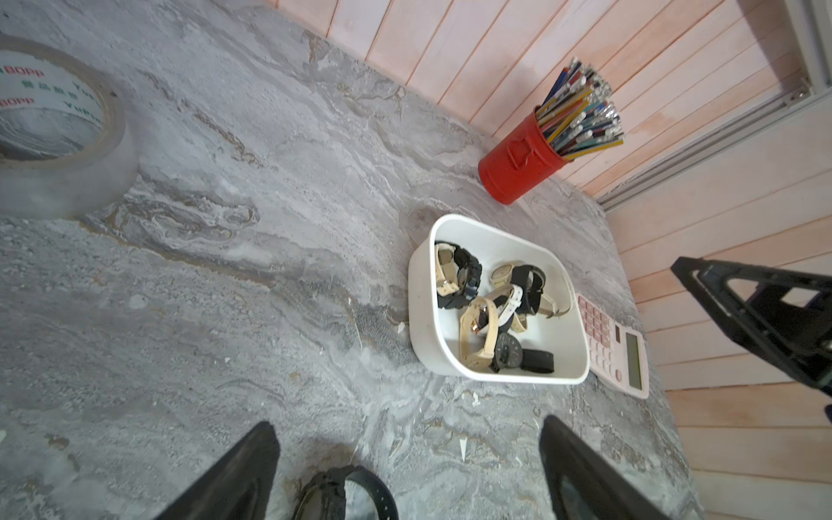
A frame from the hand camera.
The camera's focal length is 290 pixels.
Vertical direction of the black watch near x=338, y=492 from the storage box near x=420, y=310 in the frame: down
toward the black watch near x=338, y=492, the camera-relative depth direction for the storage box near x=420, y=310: closer
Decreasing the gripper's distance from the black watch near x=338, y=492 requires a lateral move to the left.
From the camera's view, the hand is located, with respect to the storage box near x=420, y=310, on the left.
